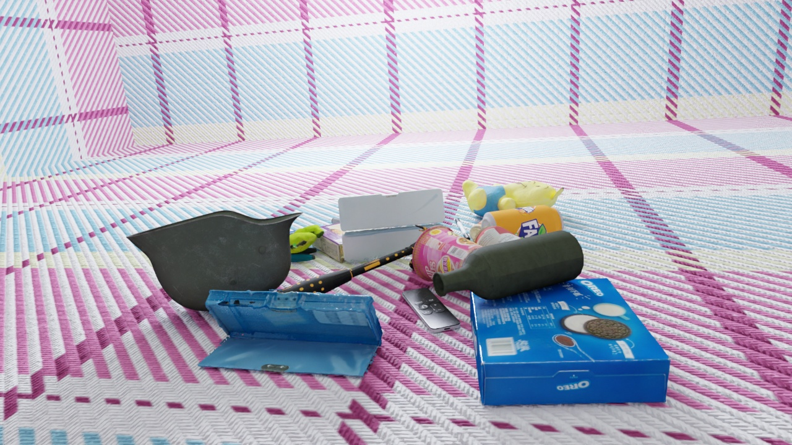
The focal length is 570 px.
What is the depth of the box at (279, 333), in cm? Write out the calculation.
Edge pixels: (216, 321), (382, 330)
True span ~ 21.6 cm
Apparent span = sqrt((382 - 216)**2 + (330 - 321)**2) = 166 px
Depth = focal length * true span / apparent span = 570 * 21.6 / 166 = 74.2 cm
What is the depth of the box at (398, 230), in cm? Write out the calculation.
Edge pixels: (340, 226), (444, 216)
True span ~ 19.7 cm
Apparent span = sqrt((444 - 340)**2 + (226 - 216)**2) = 104 px
Depth = focal length * true span / apparent span = 570 * 19.7 / 104 = 108.0 cm
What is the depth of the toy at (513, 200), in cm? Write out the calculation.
Edge pixels: (462, 189), (562, 191)
True span ~ 23.2 cm
Apparent span = sqrt((562 - 462)**2 + (191 - 189)**2) = 100 px
Depth = focal length * true span / apparent span = 570 * 23.2 / 100 = 132.2 cm
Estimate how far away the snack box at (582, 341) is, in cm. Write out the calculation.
Edge pixels: (475, 361), (668, 356)
True span ~ 24.0 cm
Apparent span = sqrt((668 - 475)**2 + (361 - 356)**2) = 193 px
Depth = focal length * true span / apparent span = 570 * 24.0 / 193 = 70.9 cm
